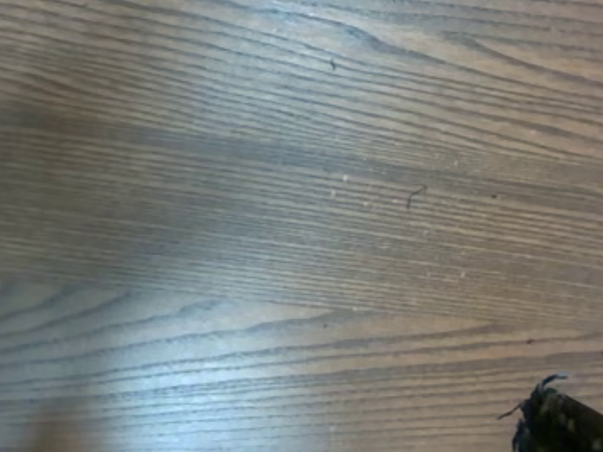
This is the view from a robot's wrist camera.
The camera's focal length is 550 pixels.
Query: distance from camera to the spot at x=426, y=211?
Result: 323 mm
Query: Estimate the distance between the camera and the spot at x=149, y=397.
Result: 321 mm
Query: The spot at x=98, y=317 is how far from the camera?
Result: 300 mm
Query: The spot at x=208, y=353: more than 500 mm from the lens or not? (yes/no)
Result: no
